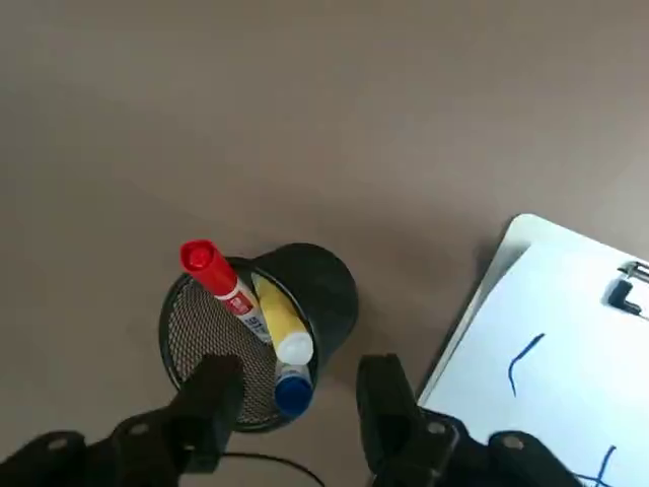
How far apart, point to point, are the surface at column 448, row 186 and the surface at column 418, row 131? That's roughly 40 millimeters.
How far apart, point to point, are the surface at column 491, row 221 and the surface at column 93, row 48? That's roughly 333 millimeters.
How far apart, point to point, are the surface at column 182, row 257 and the surface at column 527, row 400? That's roughly 223 millimeters.
How far is the surface at column 527, row 400 from me, looking through this camera? 244 millimeters from the camera.
Who's closer to the camera, the surface at column 93, row 48 or the surface at column 182, row 257? Closer: the surface at column 182, row 257
Along the viewing direction, how far away is the surface at column 448, row 186? About 246 millimeters from the camera.
Range to the surface at column 564, row 292? Estimated at 230 millimeters.
In this picture, how far from the camera is the surface at column 418, row 131? Close to 248 millimeters.
